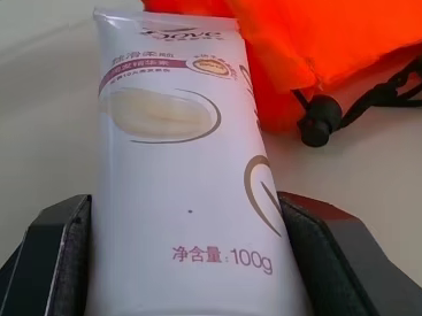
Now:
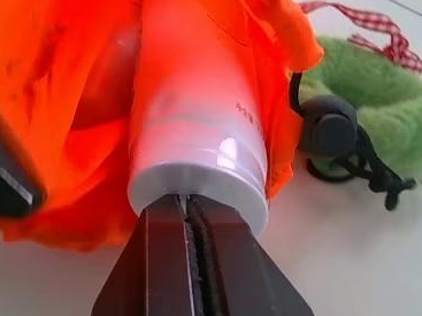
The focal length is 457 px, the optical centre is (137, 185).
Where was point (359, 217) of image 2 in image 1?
out of view
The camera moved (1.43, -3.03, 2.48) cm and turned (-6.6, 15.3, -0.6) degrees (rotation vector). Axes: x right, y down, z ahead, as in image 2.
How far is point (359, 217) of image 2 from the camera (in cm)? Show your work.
In image 1: out of view, so can't triangulate
Depth by eye ≈ 14.6 cm
